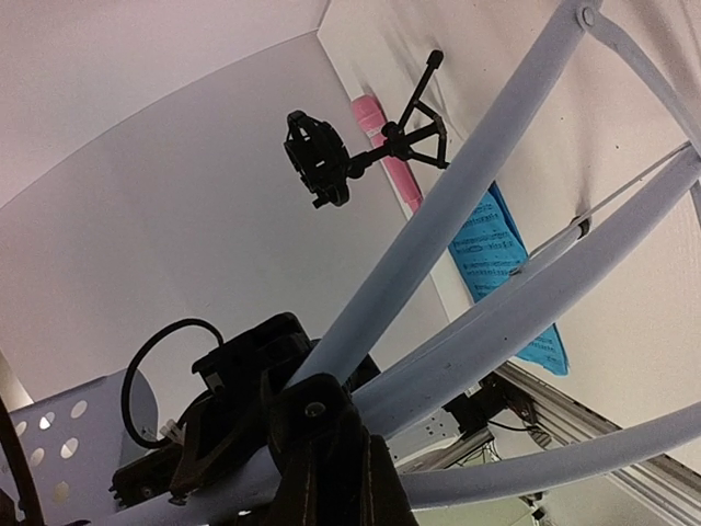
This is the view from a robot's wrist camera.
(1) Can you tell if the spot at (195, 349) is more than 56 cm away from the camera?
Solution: Yep.
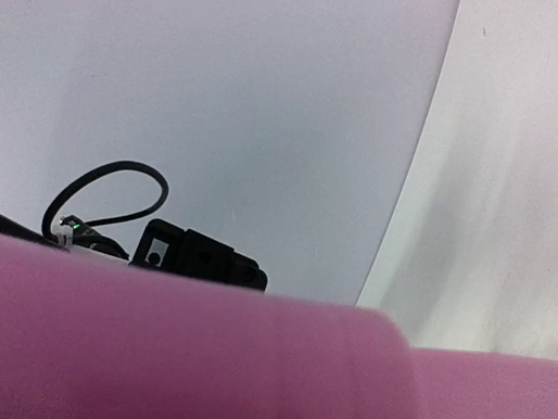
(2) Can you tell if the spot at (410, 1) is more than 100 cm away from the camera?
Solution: Nope.
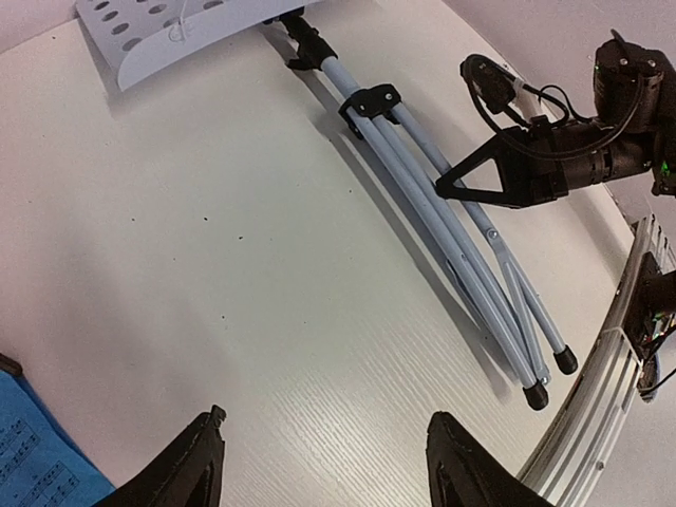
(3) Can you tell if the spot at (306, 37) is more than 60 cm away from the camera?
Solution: Nope.
